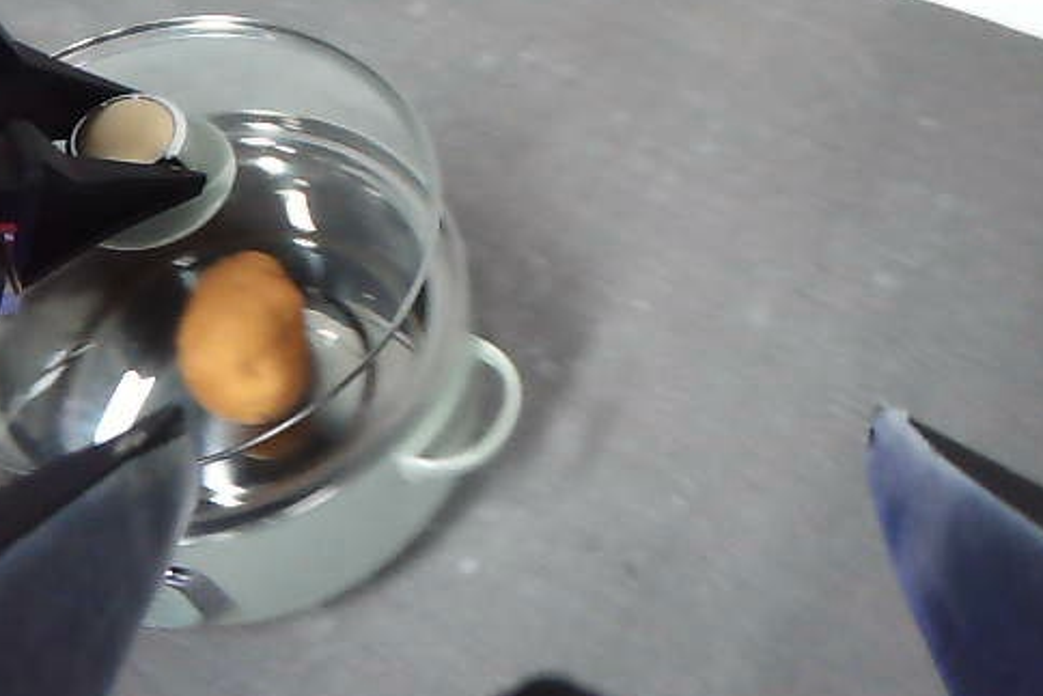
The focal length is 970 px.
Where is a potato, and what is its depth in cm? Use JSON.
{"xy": [246, 339], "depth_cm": 48.4}
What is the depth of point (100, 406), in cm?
52.8
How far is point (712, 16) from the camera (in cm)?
77.2
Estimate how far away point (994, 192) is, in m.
0.672
